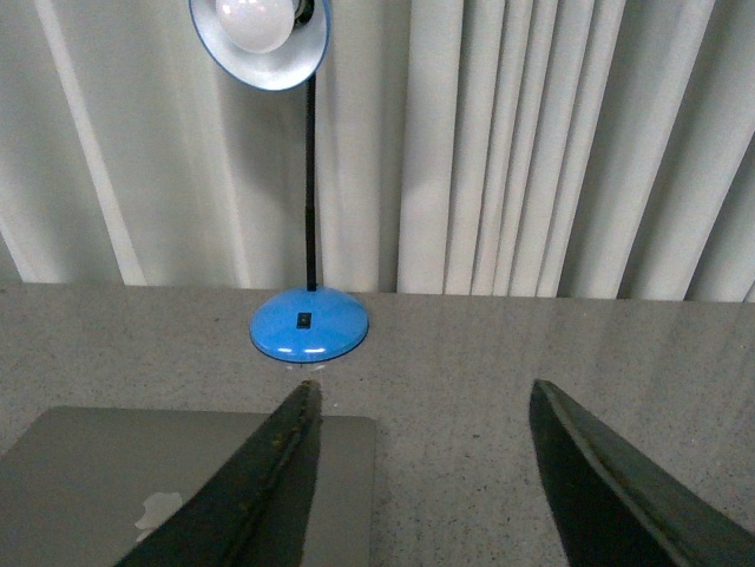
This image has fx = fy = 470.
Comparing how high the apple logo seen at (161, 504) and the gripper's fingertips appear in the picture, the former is lower.
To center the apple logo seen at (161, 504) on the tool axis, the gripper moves 17 centimeters left and 25 centimeters down.
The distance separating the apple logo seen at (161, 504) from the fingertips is 34 centimeters.
